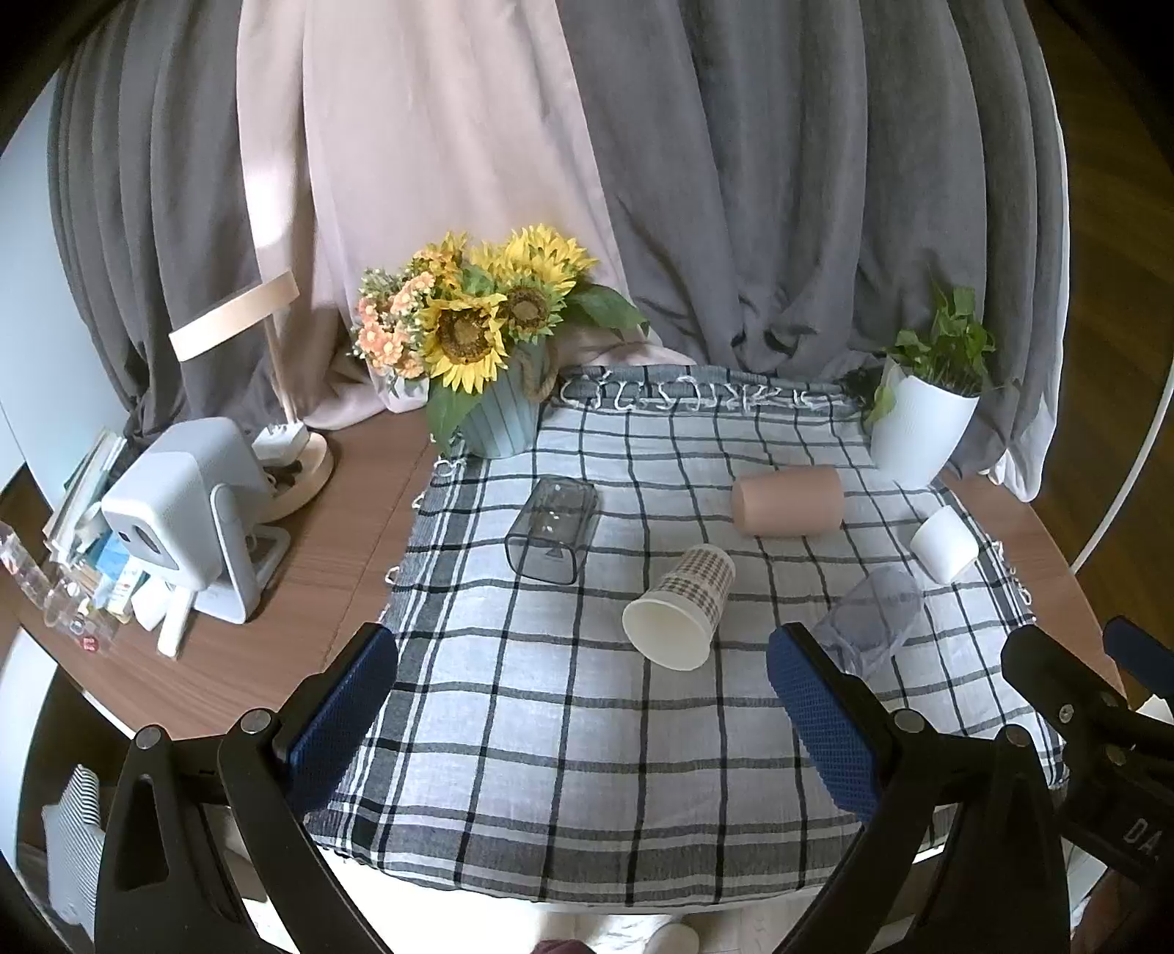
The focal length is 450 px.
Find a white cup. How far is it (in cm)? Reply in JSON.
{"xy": [670, 624], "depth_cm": 32.6}
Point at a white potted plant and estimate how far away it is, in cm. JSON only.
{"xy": [931, 382], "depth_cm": 42.6}
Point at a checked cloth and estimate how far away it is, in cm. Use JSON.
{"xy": [527, 759], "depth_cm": 29.4}
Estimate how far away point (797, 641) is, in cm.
9.5
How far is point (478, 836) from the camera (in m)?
0.25
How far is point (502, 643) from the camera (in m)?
0.37
